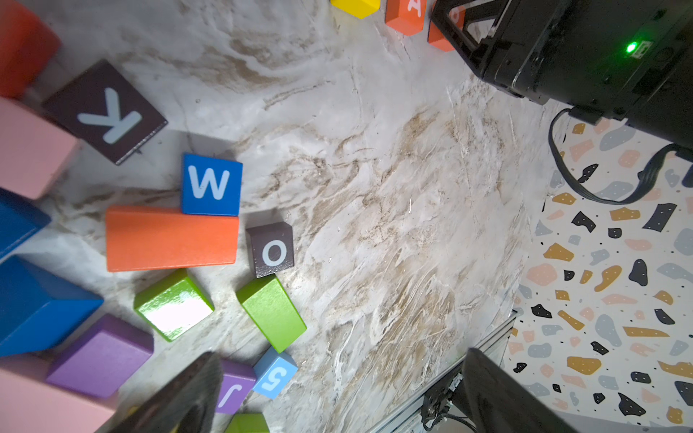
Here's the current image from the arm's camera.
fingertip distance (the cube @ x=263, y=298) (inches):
4
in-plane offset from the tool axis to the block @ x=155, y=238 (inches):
left by 4, up by 1
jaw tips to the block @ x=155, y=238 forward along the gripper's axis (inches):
2
